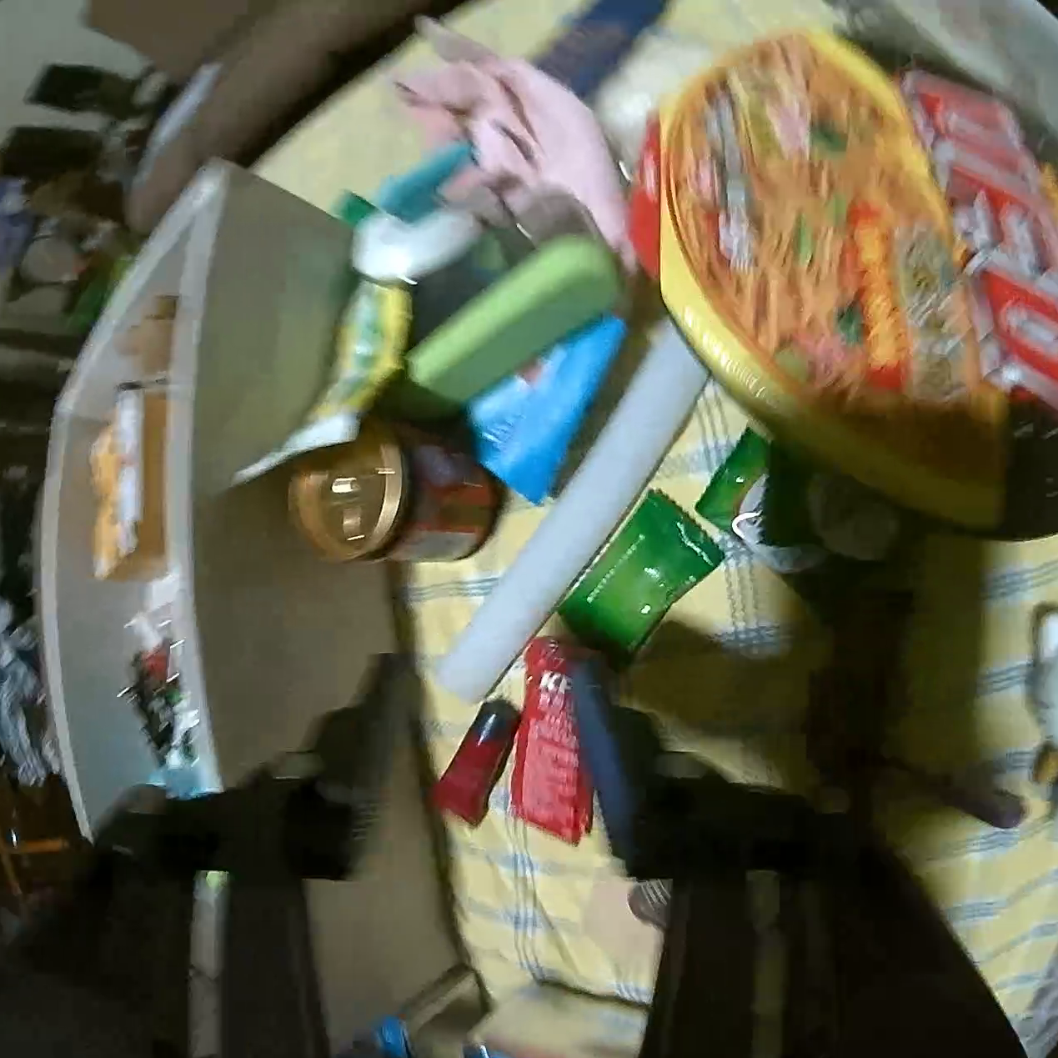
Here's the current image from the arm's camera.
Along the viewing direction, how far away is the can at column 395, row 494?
15 cm
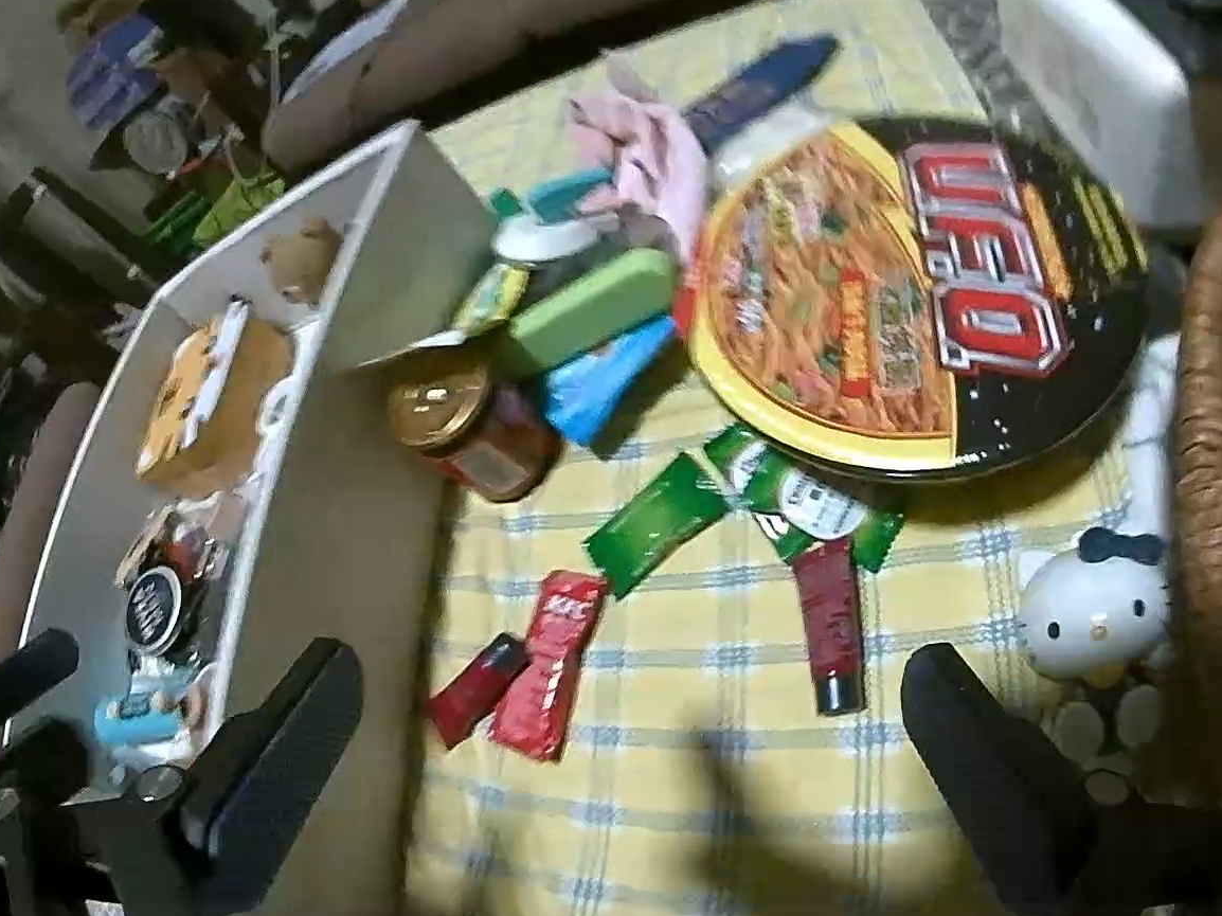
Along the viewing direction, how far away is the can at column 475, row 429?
26 cm
